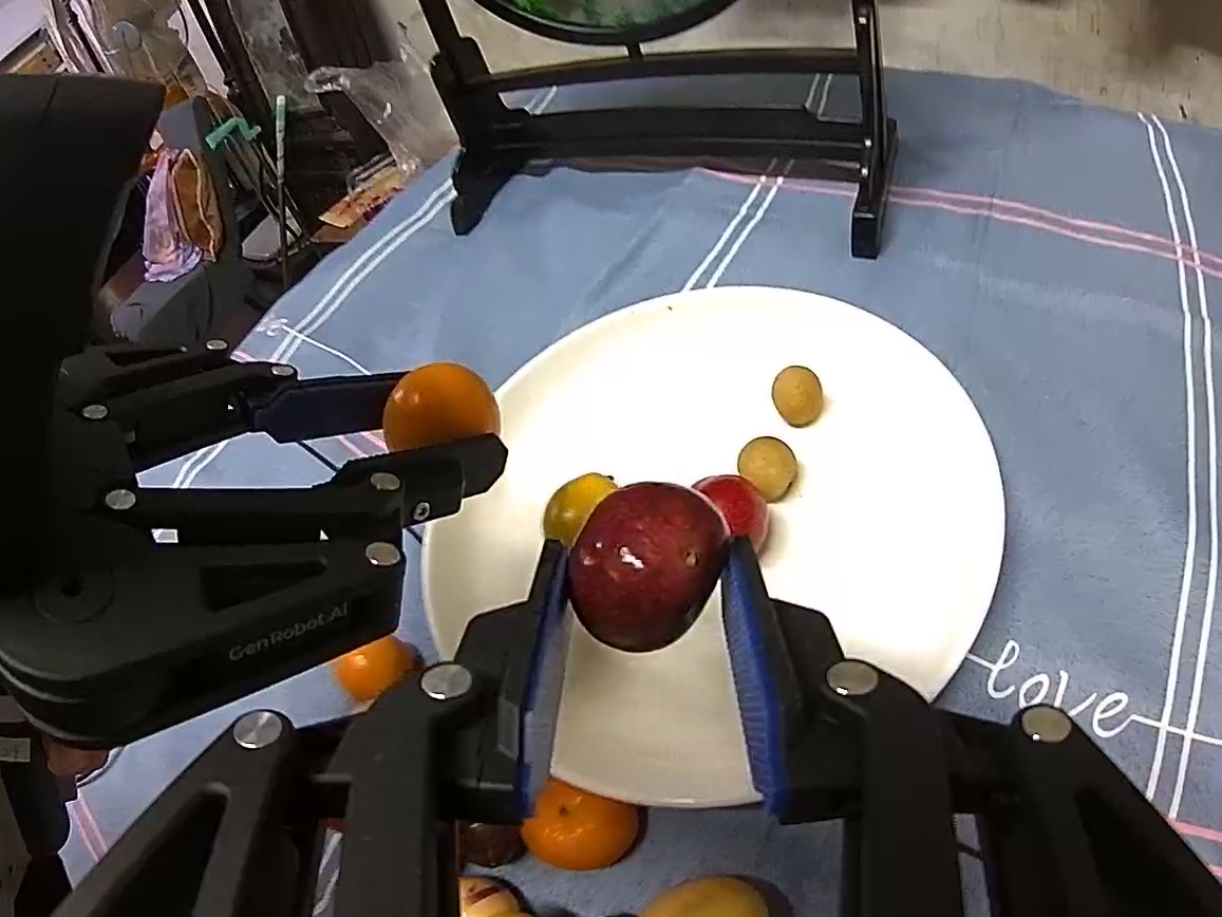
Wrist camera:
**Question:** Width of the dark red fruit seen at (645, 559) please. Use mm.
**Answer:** 24 millimetres.

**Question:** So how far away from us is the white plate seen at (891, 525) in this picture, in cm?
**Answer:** 26.1 centimetres.

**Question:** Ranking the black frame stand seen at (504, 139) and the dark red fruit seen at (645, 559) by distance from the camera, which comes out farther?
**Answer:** The black frame stand.

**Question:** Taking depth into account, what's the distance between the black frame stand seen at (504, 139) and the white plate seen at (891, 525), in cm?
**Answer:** 46.4 centimetres.

